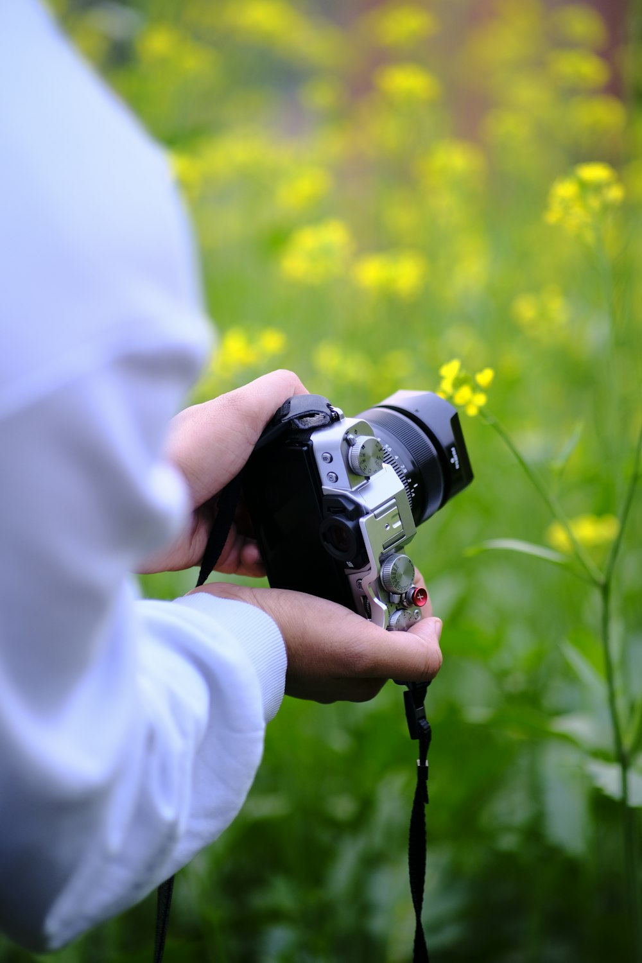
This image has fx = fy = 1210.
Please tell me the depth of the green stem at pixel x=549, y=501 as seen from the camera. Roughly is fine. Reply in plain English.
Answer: It's 0.70 m away.
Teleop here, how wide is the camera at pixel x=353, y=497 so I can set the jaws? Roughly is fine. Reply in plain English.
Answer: Around 0.12 m, I'd say.
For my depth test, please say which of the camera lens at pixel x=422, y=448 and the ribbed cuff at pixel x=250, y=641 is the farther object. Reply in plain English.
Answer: The camera lens is the farther one.
